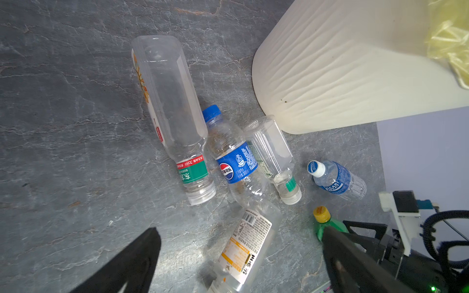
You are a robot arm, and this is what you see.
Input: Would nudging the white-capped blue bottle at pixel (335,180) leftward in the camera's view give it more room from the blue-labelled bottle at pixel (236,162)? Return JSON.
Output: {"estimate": "no"}
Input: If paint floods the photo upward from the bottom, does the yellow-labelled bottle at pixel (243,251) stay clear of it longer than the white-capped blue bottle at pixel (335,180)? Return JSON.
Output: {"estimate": "no"}
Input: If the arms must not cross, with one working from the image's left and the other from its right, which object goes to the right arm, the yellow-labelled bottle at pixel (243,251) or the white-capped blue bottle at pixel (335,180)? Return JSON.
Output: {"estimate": "the white-capped blue bottle"}
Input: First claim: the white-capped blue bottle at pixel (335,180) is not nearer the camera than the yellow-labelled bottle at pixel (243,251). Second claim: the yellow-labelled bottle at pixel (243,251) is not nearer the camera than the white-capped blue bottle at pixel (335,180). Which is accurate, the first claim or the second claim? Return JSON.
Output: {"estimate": "the first claim"}
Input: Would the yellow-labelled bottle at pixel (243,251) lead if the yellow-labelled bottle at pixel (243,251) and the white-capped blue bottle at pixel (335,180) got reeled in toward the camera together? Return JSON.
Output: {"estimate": "yes"}
